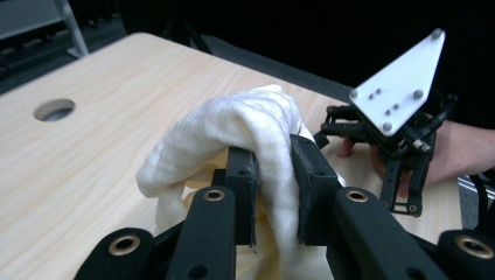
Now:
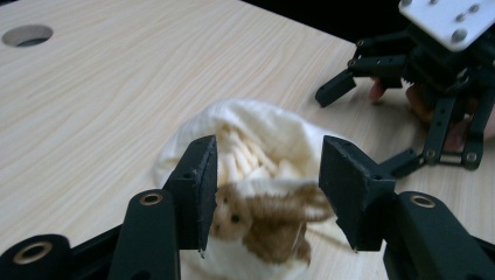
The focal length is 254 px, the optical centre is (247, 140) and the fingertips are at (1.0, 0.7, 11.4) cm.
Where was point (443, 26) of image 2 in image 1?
[377, 117]
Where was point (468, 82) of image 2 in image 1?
[406, 149]
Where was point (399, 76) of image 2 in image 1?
[361, 138]
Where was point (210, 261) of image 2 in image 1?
out of view
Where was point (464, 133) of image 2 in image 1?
[407, 189]
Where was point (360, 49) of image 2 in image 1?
[330, 114]
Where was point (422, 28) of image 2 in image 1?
[365, 115]
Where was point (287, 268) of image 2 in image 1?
out of view
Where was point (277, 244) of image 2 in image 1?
out of view
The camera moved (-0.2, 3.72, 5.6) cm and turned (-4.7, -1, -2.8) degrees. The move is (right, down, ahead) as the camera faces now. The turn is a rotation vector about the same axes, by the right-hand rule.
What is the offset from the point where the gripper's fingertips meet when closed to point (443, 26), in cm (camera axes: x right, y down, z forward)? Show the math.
In image 1: (377, 117)
Lens distortion: small
With the camera's turn undone = (377, 117) rotated by (4.7, 1, 2.8) degrees = (385, 102)
Shift in y = 102 - 26 = 76 px
Pixels from centre = 102 - 140 = -38 px
Depth = (focal length · move down - pixels from centre · move ahead) / shift = (254 · 3.72 - (-38) · 5.6) / 76 = (944.88 - (-212.8)) / 76 = 1157.68 / 76 = 15.2 cm
Right of the camera = (x - centre x) · depth / focal length = (443 - 247) · 15.2 / 254 = 11.7 cm
Down from the camera = (y - centre y) · depth / focal length = (26 - 140) · 15.2 / 254 = -6.8 cm
Offset = (right, down, depth) - fingertips = (11.7, -6.8, 15.2) - (1.0, 0.7, 11.4) = (10.7, -7.5, 3.8) cm
Between the fingers? no
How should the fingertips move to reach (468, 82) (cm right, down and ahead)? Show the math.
In image 1: (406, 149)
Lens distortion: small
With the camera's turn undone = (406, 149) rotated by (4.7, 1, 2.8) degrees = (412, 136)
Shift in x = 412 - 468 = -56 px
Pixels from centre = 412 - 247 = 165 px
Depth = (focal length · move right - pixels from centre · move ahead) / shift = (254 · (-0.2) - 165 · 5.6) / (-56) = (-50.8 - 924) / (-56) = -974.8 / (-56) = 17.4 cm
Right of the camera ≈ 15.3 cm
Down from the camera ≈ -4.0 cm
Offset = (right, down, depth) - fingertips = (15.3, -4.0, 17.4) - (1.0, 0.7, 11.4) = (14.3, -4.7, 6.0) cm
Between the fingers? no
